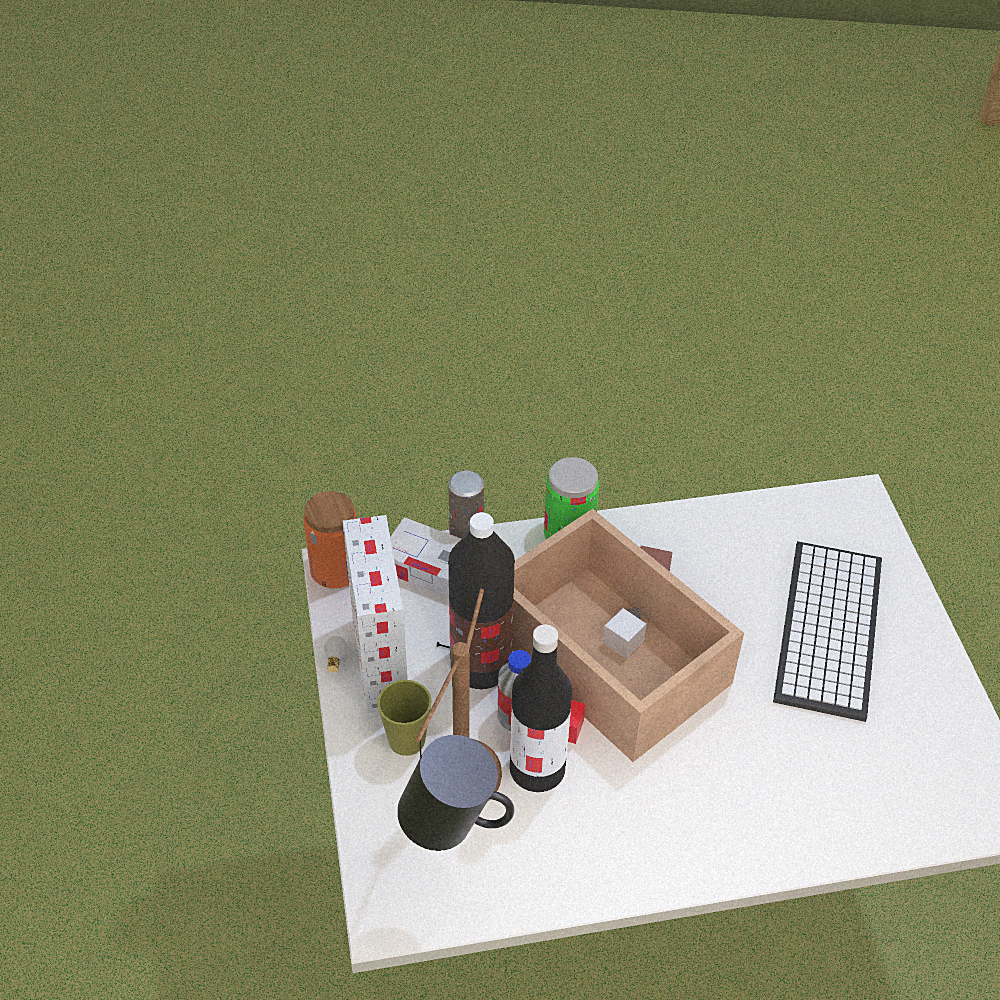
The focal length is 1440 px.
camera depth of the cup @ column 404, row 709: 197 cm
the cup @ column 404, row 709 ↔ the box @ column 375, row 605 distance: 19 cm
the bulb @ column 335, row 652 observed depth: 204 cm
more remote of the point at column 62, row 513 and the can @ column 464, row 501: the point at column 62, row 513
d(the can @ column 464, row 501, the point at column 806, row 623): 53 cm
